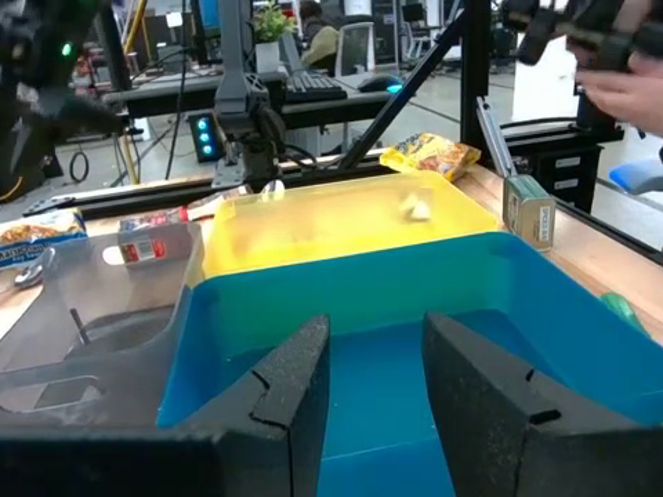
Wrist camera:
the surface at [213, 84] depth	42.2 in.
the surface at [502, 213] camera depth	22.2 in.
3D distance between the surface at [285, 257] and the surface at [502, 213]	10.9 in.
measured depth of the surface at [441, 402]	3.5 in.
